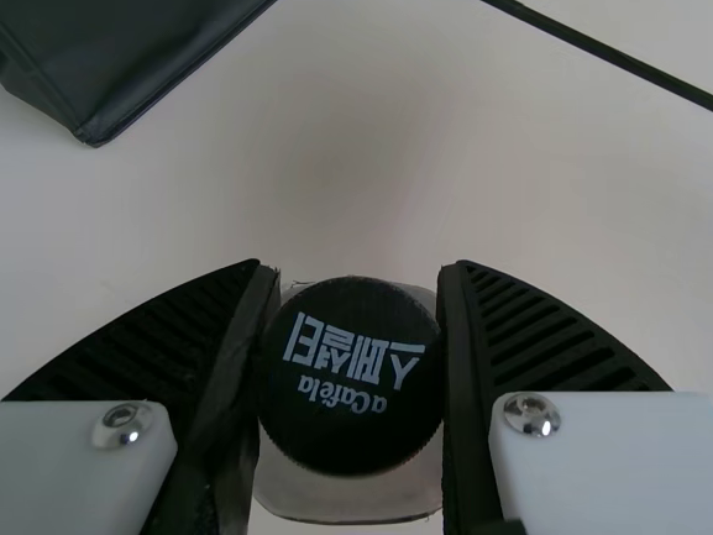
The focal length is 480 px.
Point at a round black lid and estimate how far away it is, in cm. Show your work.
Location: (349, 377)
Edge pixels: (348, 277), (348, 475)
Size in pixels = 475 - 277 = 198 px
Real size: about 3.9 cm
Distance from the camera = focal length * real size / size in pixels = 480 * 3.9 / 198 = 9.5 cm
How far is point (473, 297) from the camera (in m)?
0.106
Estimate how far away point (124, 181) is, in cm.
30.3
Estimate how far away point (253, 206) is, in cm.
30.3
